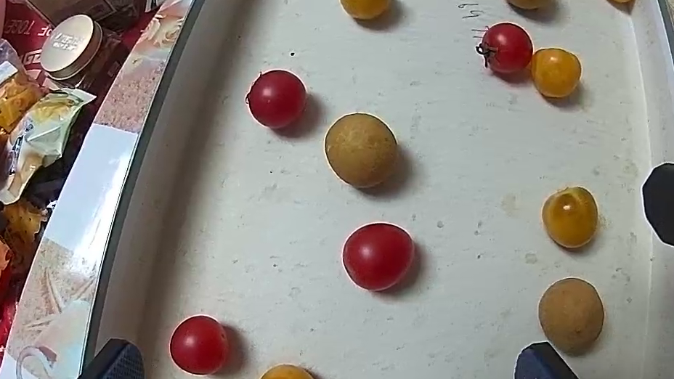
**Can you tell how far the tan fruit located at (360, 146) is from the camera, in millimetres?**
Roughly 151 mm from the viewpoint.

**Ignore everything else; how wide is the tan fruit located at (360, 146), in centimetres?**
Around 2.4 cm across.

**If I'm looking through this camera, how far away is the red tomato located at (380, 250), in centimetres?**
Estimated at 14.4 cm.

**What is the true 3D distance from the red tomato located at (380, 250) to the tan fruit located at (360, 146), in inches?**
Best guess: 1.4 in.

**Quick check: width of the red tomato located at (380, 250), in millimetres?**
Around 23 mm, I'd say.

